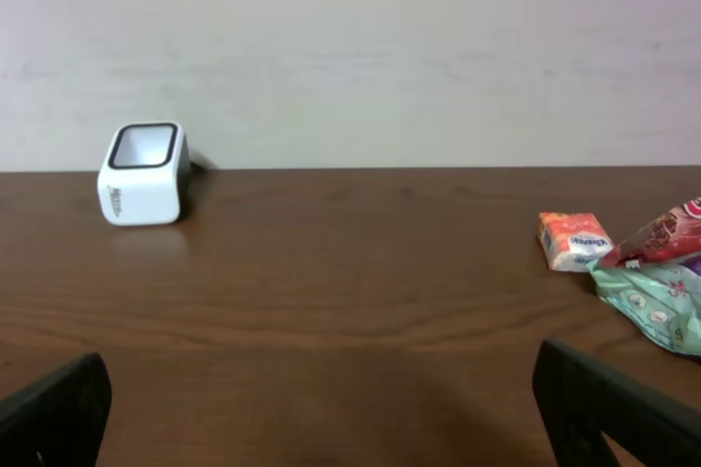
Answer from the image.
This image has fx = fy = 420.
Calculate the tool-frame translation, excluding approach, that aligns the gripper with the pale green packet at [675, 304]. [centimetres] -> 26.9 centimetres to the right, 10.7 centimetres down
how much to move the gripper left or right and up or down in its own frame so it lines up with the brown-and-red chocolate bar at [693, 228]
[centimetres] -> 28.8 centimetres to the right, 5.8 centimetres down
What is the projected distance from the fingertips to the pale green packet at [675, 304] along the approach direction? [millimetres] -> roughly 191 millimetres
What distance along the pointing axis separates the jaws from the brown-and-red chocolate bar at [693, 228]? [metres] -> roughly 0.219 metres
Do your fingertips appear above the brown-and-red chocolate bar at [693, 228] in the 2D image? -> no
